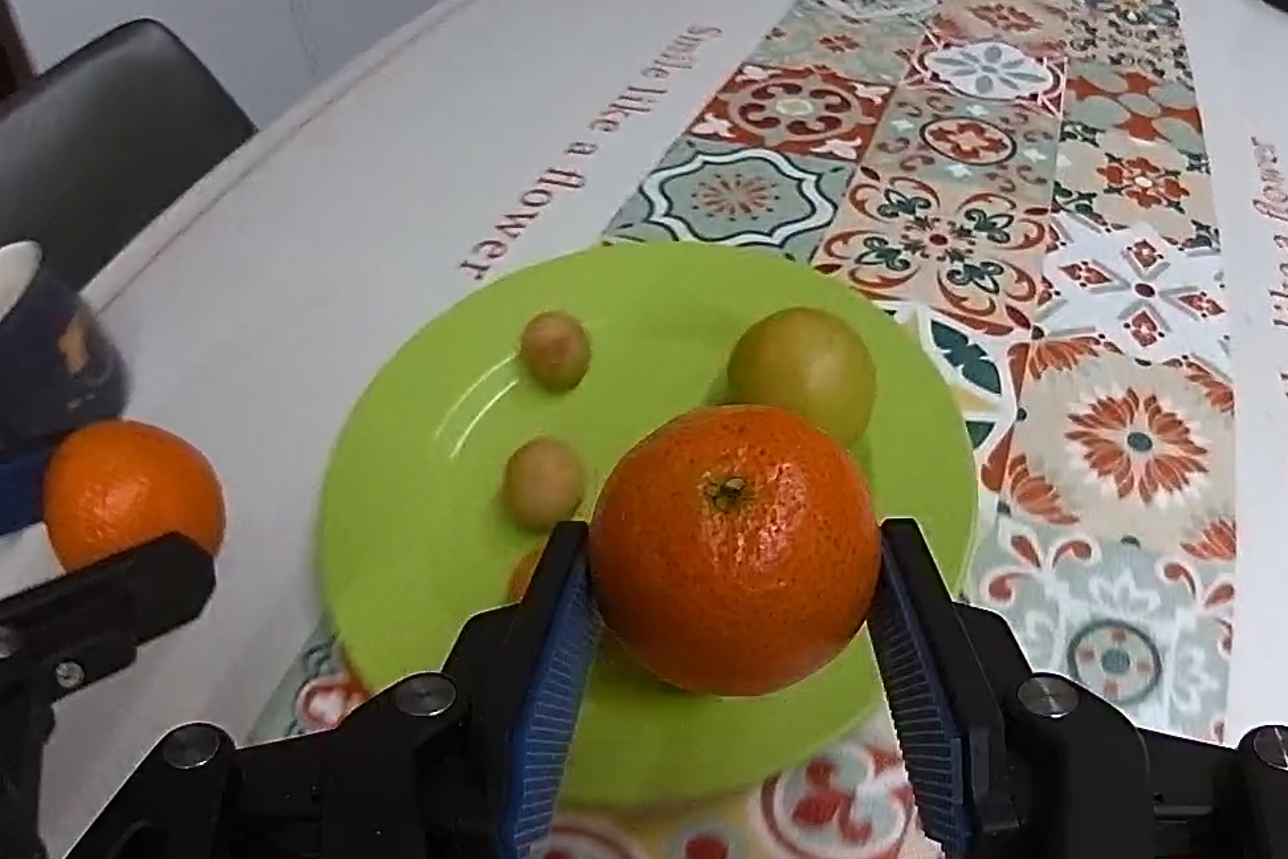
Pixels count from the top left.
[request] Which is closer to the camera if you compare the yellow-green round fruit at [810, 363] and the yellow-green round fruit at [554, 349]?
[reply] the yellow-green round fruit at [810, 363]
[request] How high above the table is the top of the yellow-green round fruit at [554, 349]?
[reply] 3.0 cm
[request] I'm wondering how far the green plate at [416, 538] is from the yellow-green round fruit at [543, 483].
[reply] 5.1 cm
